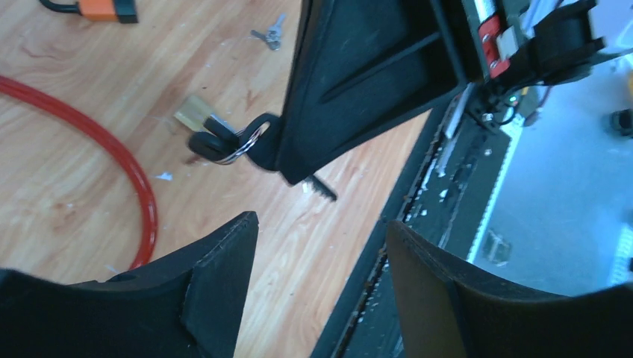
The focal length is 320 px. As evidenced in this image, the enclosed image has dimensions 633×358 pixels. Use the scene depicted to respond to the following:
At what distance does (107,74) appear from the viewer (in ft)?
0.952

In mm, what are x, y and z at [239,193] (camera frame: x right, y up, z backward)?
(-85, -12, -332)

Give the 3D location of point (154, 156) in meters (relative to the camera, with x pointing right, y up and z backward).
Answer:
(-0.158, 0.025, -0.302)

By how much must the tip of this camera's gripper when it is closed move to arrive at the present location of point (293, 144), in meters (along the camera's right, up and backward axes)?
(-0.011, 0.034, 0.019)

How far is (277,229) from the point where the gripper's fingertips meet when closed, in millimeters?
204

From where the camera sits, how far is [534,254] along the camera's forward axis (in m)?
0.514

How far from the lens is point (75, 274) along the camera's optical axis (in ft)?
0.886

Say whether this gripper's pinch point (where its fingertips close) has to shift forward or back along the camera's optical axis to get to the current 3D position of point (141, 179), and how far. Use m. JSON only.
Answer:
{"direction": "forward", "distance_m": 0.138}

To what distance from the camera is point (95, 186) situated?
0.281 metres

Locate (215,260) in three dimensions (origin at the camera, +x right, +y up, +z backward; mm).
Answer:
(-31, -23, -93)

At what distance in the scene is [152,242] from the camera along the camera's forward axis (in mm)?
290

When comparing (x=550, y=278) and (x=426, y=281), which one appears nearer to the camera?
(x=426, y=281)

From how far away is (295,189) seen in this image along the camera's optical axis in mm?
357

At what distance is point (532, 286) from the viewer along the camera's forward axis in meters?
0.505

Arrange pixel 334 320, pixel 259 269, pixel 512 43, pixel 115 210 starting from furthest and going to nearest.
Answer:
pixel 334 320, pixel 259 269, pixel 115 210, pixel 512 43

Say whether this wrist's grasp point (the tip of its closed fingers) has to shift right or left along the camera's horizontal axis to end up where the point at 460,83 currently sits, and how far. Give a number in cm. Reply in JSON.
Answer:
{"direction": "right", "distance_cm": 5.3}

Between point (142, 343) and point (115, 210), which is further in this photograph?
point (115, 210)

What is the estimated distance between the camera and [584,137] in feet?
1.967

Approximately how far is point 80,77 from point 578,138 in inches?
29.82

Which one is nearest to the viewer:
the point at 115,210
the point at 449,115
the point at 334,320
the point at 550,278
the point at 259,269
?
the point at 115,210

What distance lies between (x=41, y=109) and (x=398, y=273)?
1.047 feet

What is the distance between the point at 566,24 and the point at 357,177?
306 mm

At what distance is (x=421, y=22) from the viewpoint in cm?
11.7

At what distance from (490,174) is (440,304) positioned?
1.512 ft

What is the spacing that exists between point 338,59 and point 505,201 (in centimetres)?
47.0

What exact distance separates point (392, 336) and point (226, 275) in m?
0.349

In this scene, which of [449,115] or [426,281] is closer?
[426,281]
